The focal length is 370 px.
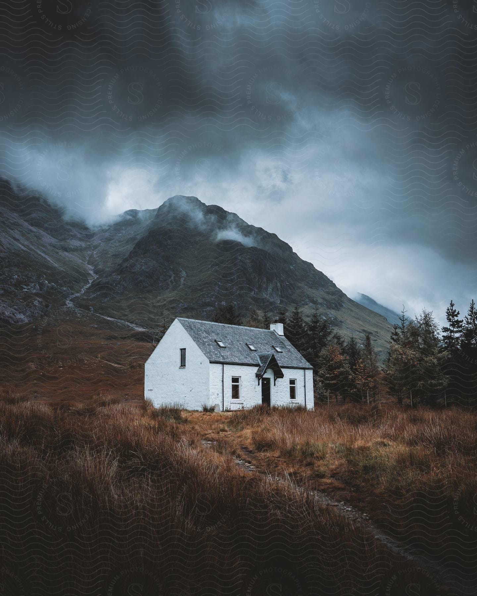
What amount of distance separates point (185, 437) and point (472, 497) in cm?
585

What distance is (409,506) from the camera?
5367 millimetres

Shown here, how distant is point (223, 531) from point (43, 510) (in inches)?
79.6

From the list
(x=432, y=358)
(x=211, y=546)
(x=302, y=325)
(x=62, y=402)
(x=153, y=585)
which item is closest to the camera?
(x=153, y=585)

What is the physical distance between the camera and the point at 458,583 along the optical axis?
3605 mm

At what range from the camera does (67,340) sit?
7119 centimetres

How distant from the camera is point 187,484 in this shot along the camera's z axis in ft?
16.1

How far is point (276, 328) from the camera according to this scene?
34938 millimetres

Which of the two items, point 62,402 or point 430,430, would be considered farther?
point 62,402

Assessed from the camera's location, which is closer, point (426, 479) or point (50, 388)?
point (426, 479)

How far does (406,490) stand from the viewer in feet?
19.4

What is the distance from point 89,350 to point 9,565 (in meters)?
62.7

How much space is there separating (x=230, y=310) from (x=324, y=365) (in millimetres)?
19900

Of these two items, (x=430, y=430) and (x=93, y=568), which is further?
(x=430, y=430)

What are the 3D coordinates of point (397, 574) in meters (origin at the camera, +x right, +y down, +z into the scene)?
(1.46, 2.54, 3.36)

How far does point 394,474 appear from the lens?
6559mm

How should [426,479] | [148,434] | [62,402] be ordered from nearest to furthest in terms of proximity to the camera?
[426,479] → [148,434] → [62,402]

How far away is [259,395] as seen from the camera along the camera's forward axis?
1059 inches

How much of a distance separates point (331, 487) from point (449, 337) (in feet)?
132

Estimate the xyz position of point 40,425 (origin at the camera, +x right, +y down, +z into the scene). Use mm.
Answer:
(-4420, 2845, 8180)

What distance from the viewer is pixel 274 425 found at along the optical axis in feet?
38.0

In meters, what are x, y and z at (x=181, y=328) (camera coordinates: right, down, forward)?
(-4.01, 2.17, 25.67)

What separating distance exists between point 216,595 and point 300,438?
23.6 feet
